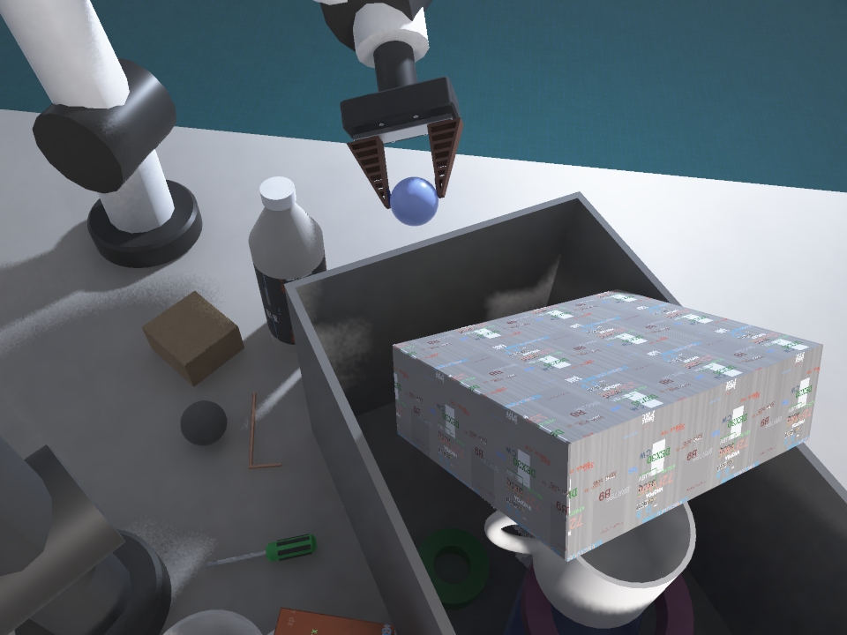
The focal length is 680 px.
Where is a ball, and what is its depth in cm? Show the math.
Location: (203, 422)
Edges: (180, 422), (226, 422)
Apparent span = 226 - 180 = 46 px
Physical span ≈ 4.1 cm
Depth = focal length · physical span / apparent span = 680 · 4.1 / 46 = 60.6 cm
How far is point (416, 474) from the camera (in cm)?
64.2
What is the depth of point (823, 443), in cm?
68.2
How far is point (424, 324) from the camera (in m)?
0.608
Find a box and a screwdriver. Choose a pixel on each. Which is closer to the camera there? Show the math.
Box: pixel (603, 409), depth ≈ 33.1 cm
Screwdriver: pixel (276, 550), depth ≈ 58.0 cm
Depths: 33.1 < 58.0
Answer: box
